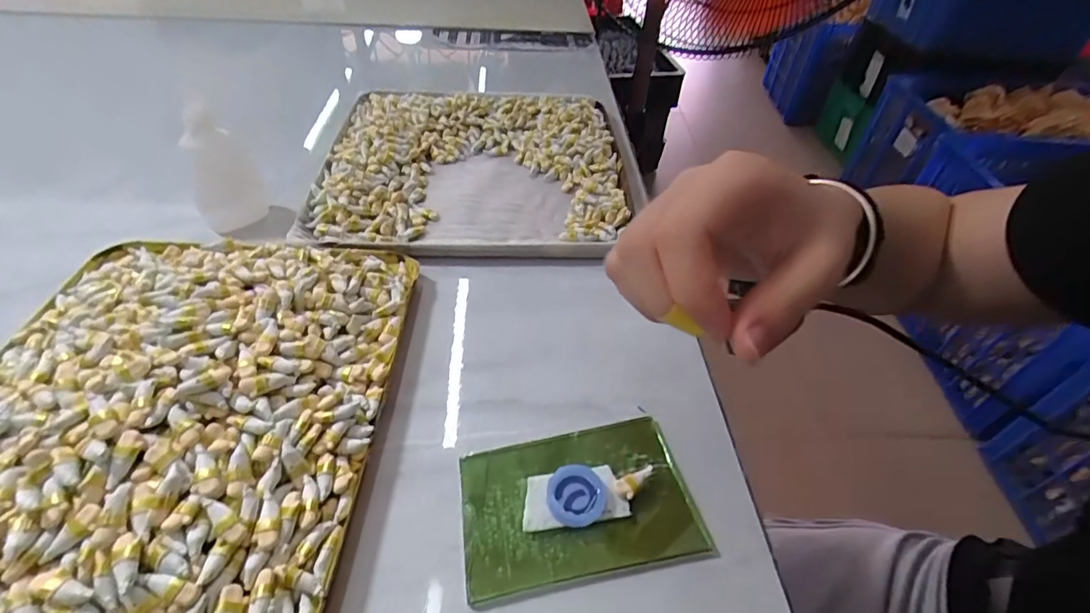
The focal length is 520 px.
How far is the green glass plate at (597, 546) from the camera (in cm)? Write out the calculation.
Edges: (463, 547), (692, 497)
Physical size ~ 10.7 cm
Apparent size = sqrt((692 - 463)**2 + (547 - 497)**2) = 234 px
Depth = focal length * physical size / apparent size = 520 * 10.7 / 234 = 23.8 cm
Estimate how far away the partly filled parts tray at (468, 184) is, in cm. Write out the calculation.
Edges: (308, 190), (647, 195)
Physical size ~ 27.5 cm
Apparent size = sqrt((647 - 308)**2 + (195 - 190)**2) = 339 px
Depth = focal length * physical size / apparent size = 520 * 27.5 / 339 = 42.2 cm
